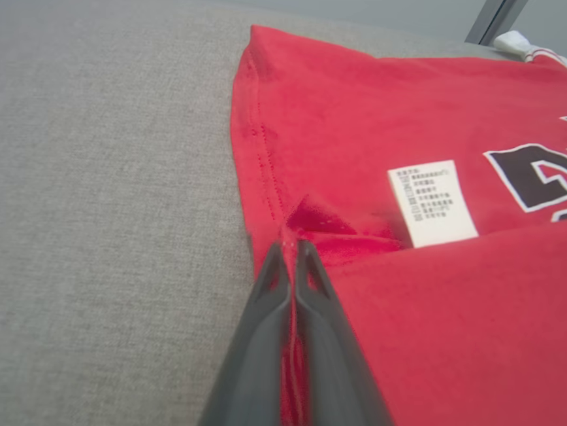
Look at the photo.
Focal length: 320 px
**Question:** Tell me the distance from the viewpoint to the point at (324, 6). Roughly is fine. Reply in plain English.
**Answer:** It's about 21 inches away.

**Question:** Need to know the nearer one: the point at (559, 351) or the point at (553, 90). Reply in plain English.
**Answer:** The point at (559, 351) is the nearer one.

**Question:** I want to know how far the point at (39, 322) is from the camera. Roughly is fine. Reply in plain English.
**Answer:** I'd say 5 inches.

